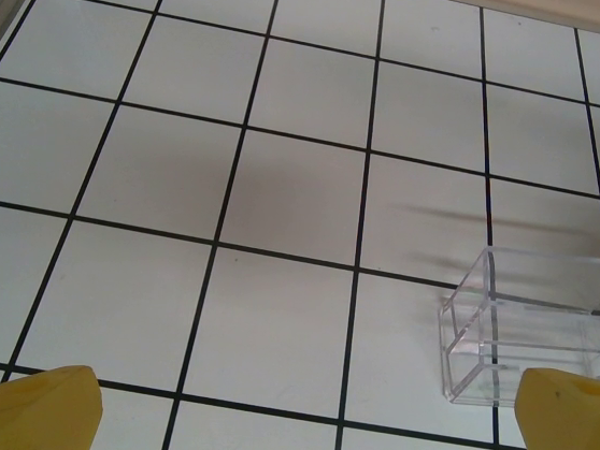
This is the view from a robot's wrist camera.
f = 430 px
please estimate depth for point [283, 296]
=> 0.284 metres
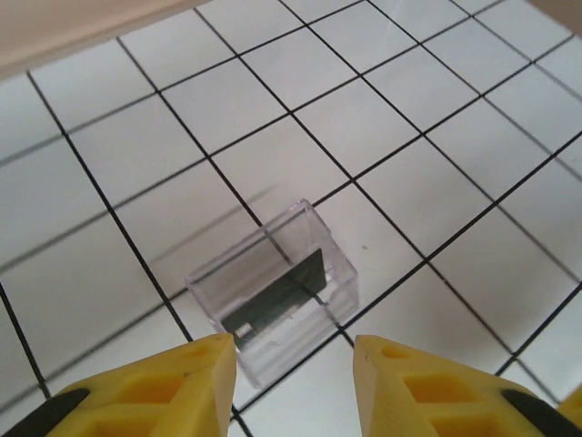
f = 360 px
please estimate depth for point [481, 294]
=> 0.307 metres
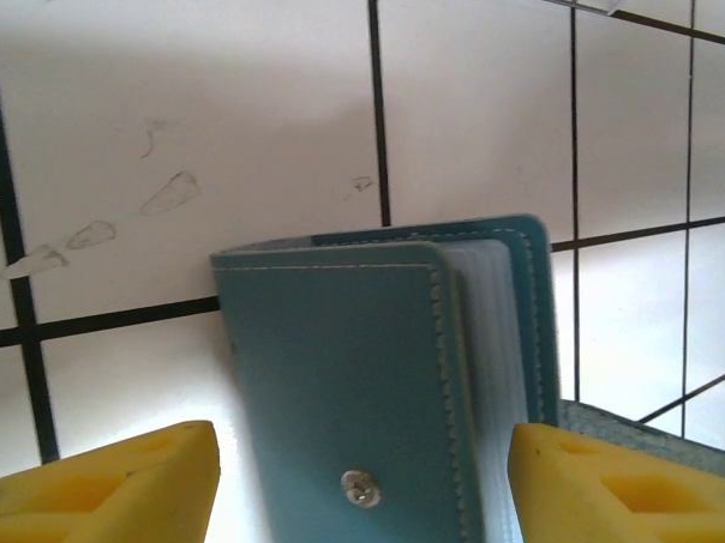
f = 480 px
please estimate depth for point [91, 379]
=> 0.113 metres
